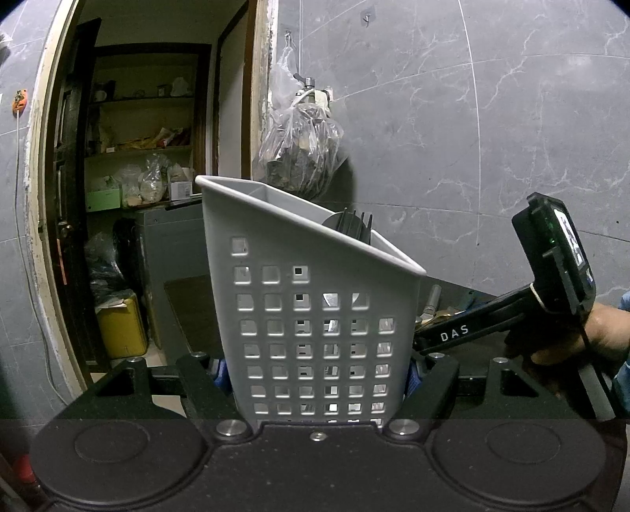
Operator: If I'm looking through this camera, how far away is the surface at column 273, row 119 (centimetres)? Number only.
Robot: 63.6
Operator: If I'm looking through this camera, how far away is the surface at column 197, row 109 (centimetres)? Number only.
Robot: 172.7
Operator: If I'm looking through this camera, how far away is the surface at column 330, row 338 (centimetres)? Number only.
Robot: 10.2
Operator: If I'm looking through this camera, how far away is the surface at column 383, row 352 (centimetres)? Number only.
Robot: 10.4
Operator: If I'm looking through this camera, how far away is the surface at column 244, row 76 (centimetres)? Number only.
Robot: 86.3
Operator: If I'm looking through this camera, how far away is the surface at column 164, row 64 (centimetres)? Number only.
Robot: 154.5
